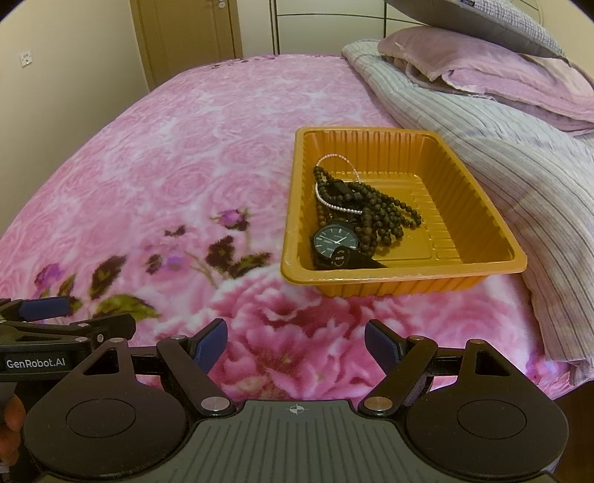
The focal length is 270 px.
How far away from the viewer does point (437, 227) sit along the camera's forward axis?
0.295 metres

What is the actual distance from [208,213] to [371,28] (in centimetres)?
225.5

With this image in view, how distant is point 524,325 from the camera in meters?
0.205

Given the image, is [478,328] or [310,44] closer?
[478,328]

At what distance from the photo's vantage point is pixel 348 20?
1.542 meters

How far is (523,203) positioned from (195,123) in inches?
25.21

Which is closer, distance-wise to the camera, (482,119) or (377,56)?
(482,119)

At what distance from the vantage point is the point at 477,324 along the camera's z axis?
21.2 centimetres

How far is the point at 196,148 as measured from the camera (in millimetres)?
470

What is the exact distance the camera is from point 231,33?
1.622 meters

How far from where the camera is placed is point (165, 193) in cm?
36.3

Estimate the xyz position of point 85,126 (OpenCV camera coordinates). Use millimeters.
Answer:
(-1426, -879, 1327)

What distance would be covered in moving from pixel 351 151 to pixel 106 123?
6.772 feet

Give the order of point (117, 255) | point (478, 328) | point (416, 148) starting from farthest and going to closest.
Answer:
1. point (416, 148)
2. point (117, 255)
3. point (478, 328)

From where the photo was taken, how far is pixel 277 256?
272mm

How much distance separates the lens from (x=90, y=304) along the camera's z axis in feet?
0.756

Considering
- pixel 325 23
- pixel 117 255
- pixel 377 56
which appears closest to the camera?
pixel 117 255

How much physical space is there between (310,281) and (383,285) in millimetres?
67

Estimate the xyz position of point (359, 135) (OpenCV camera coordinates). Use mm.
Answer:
(88, -166, 348)

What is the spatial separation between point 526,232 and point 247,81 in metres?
0.917

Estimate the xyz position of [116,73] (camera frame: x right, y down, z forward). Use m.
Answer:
(-1.391, -1.421, 1.463)

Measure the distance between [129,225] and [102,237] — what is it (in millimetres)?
42
